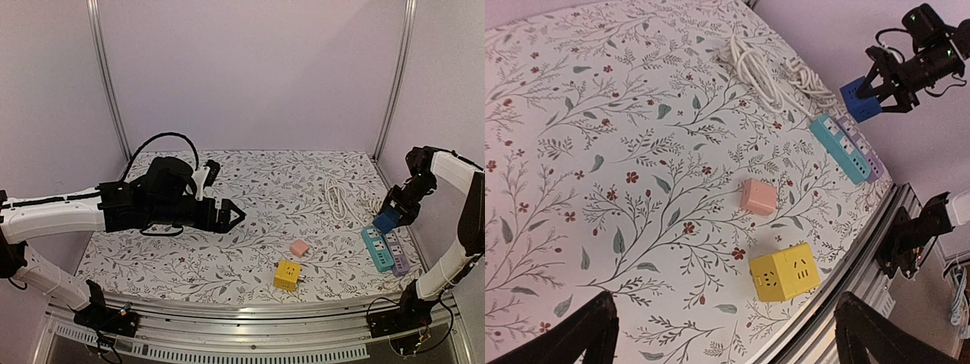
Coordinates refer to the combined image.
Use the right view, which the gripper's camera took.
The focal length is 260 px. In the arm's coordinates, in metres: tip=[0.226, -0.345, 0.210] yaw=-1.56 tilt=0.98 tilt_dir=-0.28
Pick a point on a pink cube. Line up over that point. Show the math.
Pink cube: at (758, 195)
Going straight down, the gripper lands at: (653, 304)
Offset right in the image: about 0.123 m
Offset up in the image: about 0.145 m
Image right, in the arm's axes = (cos(yaw), sin(yaw)) = (cos(-1.56), sin(-1.56)) = (0.011, -1.000)
Image up, in the arm's axes = (-sin(yaw), cos(yaw)) = (1.000, 0.011)
Move = offset right * image right + offset up * image up = 0.123 * (0.011, -1.000) + 0.145 * (1.000, 0.011) = (0.146, -0.121) m
New position = tip + move = (0.226, -0.345) + (0.146, -0.121) = (0.372, -0.466) m
Length of the move = sqrt(0.146^2 + (-0.121)^2) = 0.190 m
Lined up to begin with (within 0.02 m)? 0.190 >= 0.02, so no
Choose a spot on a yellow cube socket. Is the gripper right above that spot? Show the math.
Yellow cube socket: at (786, 271)
Going straight down, the gripper lands at: (653, 304)
Offset right in the image: about 0.138 m
Offset up in the image: about 0.040 m
Image right, in the arm's axes = (cos(yaw), sin(yaw)) = (cos(-1.56), sin(-1.56)) = (0.011, -1.000)
Image up, in the arm's axes = (-sin(yaw), cos(yaw)) = (1.000, 0.011)
Move = offset right * image right + offset up * image up = 0.138 * (0.011, -1.000) + 0.040 * (1.000, 0.011) = (0.042, -0.138) m
New position = tip + move = (0.226, -0.345) + (0.042, -0.138) = (0.268, -0.483) m
Length of the move = sqrt(0.042^2 + (-0.138)^2) = 0.144 m
Lined up (within 0.02 m)? 0.144 >= 0.02, so no
